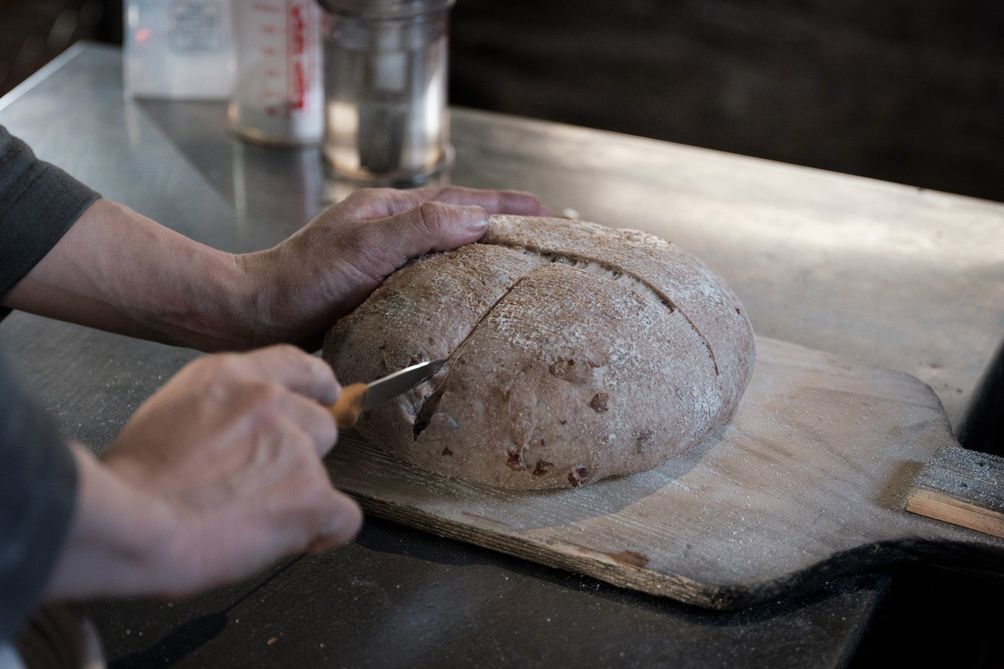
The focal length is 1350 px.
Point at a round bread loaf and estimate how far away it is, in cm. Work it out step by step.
Pixel: (550, 355)
Edge pixels: (330, 364), (752, 346)
Span in the image = √((752 − 330)² + (364 − 346)²) = 422 px
Physical span ≈ 25.3 cm
Depth = focal length × physical span / span in the image = 1350 × 25.3 / 422 = 80.9 cm
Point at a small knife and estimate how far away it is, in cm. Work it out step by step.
Pixel: (378, 392)
Edge pixels: (332, 415), (444, 360)
Span in the image = √((444 − 332)² + (415 − 360)²) = 125 px
Physical span ≈ 6.9 cm
Depth = focal length × physical span / span in the image = 1350 × 6.9 / 125 = 74.5 cm
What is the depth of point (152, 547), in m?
0.589
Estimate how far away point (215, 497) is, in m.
0.619
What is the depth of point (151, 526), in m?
0.589
